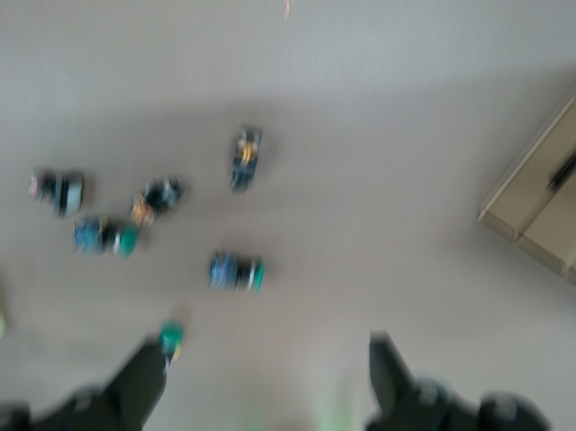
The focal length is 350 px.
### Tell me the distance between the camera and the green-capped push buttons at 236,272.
51.8cm.

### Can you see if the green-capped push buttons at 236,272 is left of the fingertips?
Yes.

